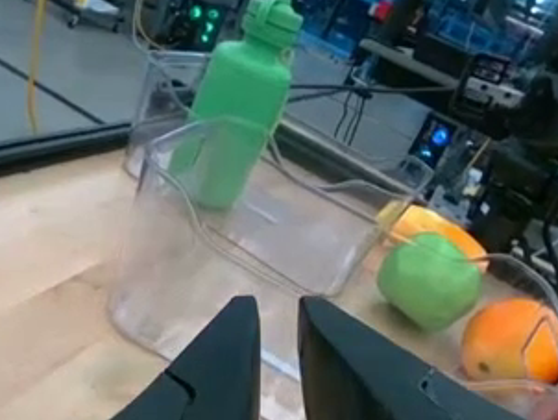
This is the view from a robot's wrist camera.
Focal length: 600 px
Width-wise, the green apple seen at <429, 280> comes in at eight centimetres.
